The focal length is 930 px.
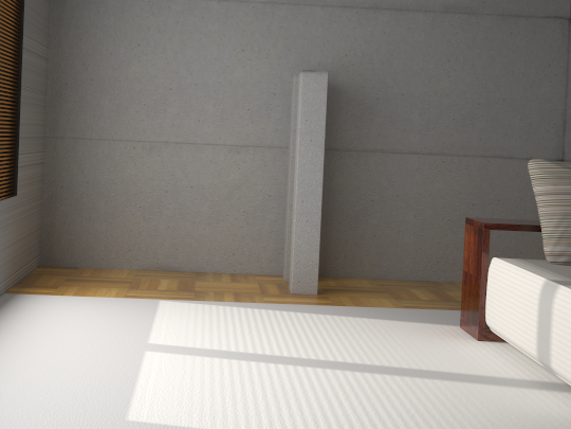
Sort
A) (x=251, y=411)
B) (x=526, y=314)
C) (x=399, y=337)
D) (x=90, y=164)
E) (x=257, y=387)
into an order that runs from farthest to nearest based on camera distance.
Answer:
(x=90, y=164) > (x=399, y=337) > (x=526, y=314) > (x=257, y=387) > (x=251, y=411)

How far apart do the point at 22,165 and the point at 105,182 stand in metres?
1.06

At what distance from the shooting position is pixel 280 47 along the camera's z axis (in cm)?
788

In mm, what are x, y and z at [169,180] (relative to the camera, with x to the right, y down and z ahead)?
(-984, -288, 7899)

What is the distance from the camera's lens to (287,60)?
7.90 m

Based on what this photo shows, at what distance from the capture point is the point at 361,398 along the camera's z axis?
4.34 m

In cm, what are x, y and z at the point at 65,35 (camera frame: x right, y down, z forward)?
(-185, -150, 773)

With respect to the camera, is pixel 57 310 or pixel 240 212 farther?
pixel 240 212

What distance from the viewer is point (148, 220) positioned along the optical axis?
7.91m

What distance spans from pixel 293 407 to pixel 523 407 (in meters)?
1.07

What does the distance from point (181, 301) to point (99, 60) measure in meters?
2.40

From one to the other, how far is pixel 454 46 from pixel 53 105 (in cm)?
345

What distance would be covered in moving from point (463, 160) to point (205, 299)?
275 cm

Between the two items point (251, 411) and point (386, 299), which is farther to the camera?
point (386, 299)

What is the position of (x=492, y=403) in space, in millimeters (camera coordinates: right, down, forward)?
(948, 862, 4391)

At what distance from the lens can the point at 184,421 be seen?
385 cm

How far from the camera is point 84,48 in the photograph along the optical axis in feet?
25.4

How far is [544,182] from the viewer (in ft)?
18.6

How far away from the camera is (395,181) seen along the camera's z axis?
806 cm

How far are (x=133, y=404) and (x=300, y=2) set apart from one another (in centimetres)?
469

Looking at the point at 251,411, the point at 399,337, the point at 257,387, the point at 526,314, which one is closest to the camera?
the point at 251,411

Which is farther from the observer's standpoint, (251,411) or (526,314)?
(526,314)

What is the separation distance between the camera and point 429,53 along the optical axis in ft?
26.2
